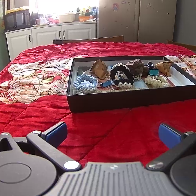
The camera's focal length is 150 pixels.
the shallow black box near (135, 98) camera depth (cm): 28.6
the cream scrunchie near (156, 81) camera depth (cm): 33.3
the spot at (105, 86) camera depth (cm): 35.6
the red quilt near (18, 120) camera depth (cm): 27.0
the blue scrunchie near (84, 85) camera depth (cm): 32.6
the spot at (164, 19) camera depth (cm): 135.9
